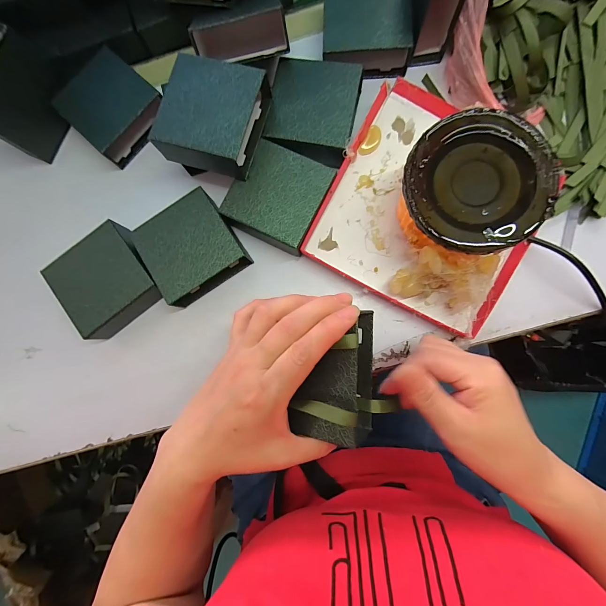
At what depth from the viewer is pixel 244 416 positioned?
0.197m

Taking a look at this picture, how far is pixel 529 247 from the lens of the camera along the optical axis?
0.962 ft

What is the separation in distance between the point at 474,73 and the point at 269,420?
1.247 feet

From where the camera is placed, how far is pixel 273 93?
1.026 ft

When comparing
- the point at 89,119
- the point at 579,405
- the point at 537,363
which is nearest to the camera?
the point at 89,119

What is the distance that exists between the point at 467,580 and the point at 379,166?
342mm

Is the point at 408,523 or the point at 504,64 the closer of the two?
the point at 408,523

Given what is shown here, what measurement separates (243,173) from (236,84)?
76 mm

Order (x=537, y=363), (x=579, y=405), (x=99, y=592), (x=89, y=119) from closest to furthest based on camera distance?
(x=99, y=592) < (x=89, y=119) < (x=537, y=363) < (x=579, y=405)

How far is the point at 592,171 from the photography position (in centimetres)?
29.6

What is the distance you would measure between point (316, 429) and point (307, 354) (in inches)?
2.51

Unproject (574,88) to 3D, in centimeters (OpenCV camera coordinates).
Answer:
(28.5, -22.5, 31.3)

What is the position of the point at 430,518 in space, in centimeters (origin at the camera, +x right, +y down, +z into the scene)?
(9.4, 15.9, 22.0)

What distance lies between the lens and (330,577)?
0.188 metres

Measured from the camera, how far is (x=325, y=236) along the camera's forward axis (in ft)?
1.053

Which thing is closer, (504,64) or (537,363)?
(504,64)

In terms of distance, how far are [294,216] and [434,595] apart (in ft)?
0.981

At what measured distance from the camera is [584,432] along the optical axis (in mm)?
899

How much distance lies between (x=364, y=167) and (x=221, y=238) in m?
0.169

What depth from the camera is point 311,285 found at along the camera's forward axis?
0.326 metres

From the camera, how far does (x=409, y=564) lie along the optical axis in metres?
0.192

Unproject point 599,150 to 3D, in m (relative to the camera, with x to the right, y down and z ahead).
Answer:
(0.297, -0.153, 0.299)
